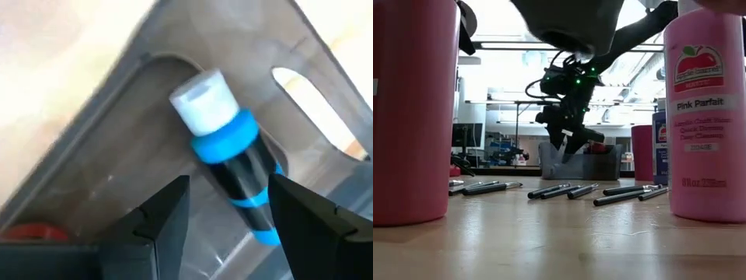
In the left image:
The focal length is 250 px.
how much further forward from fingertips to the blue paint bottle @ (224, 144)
11mm.
